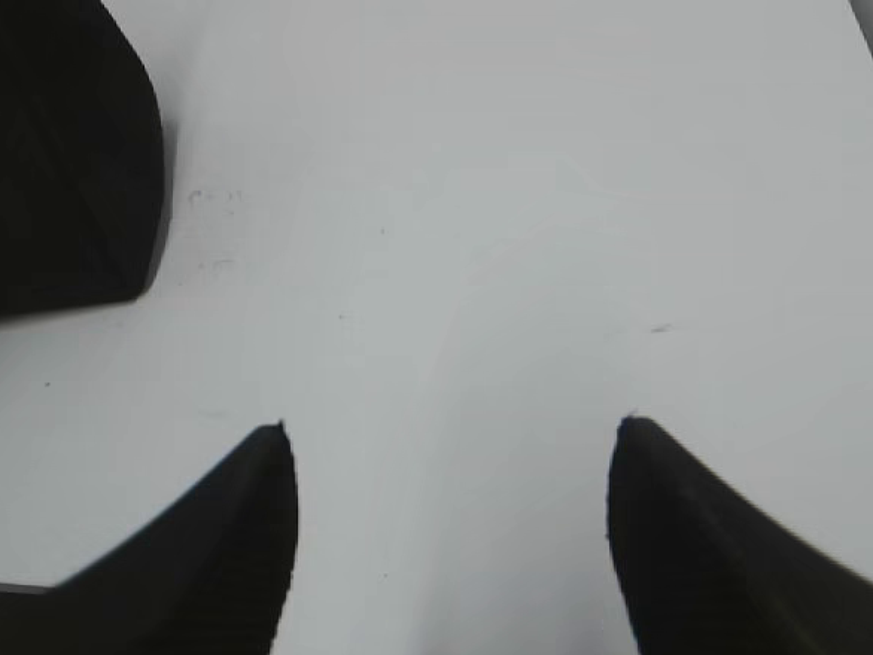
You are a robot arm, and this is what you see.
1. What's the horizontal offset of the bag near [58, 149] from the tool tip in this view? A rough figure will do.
left: 17 cm
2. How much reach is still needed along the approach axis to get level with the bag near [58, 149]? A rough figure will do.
24 cm
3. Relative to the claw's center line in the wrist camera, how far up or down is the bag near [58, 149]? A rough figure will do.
up: 1 cm
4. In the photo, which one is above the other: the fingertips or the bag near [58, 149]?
the bag near [58, 149]
